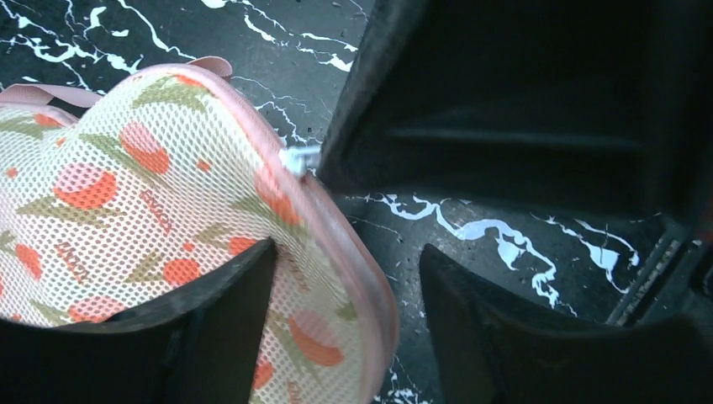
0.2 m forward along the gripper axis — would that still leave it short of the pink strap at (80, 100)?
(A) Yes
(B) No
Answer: (B) No
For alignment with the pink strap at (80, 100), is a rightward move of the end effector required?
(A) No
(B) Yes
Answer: (A) No
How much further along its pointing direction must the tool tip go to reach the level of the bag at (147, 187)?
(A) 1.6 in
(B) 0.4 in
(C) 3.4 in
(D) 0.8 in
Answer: (D) 0.8 in
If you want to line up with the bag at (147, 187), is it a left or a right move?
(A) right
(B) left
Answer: (B) left
